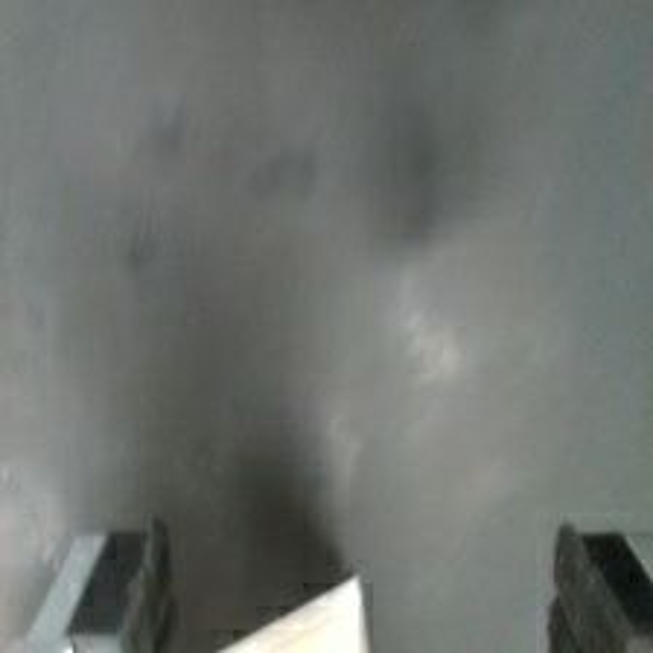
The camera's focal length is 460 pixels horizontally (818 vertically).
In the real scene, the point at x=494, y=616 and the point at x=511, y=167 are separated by 84 millimeters, point to point.
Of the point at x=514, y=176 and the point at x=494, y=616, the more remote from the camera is the point at x=494, y=616.
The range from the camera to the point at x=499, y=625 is 149 millimeters.
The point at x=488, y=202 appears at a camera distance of 108 millimeters.
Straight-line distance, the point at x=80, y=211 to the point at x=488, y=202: 89 millimeters.
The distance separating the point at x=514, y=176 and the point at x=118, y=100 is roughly 86 millimeters.
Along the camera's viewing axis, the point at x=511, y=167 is 107 millimeters out.
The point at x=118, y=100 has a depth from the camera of 89 millimeters.
